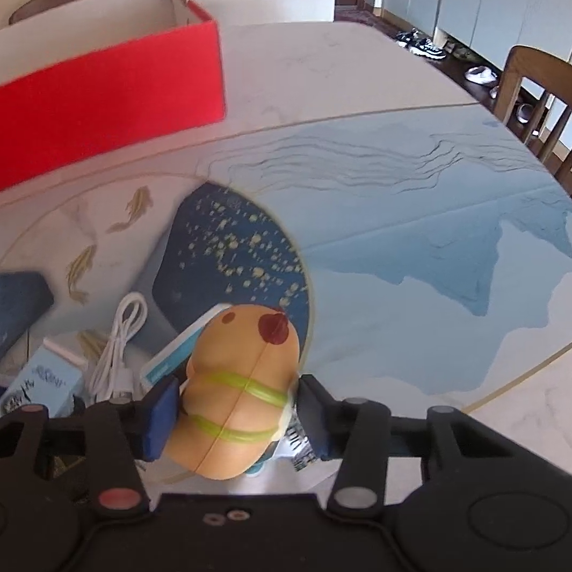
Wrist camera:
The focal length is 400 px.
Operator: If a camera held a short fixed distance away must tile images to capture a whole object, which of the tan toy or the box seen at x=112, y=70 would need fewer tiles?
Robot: The tan toy
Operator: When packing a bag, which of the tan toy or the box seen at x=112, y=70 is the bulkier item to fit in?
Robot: The box
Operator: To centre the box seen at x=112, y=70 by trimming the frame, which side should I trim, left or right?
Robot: Right
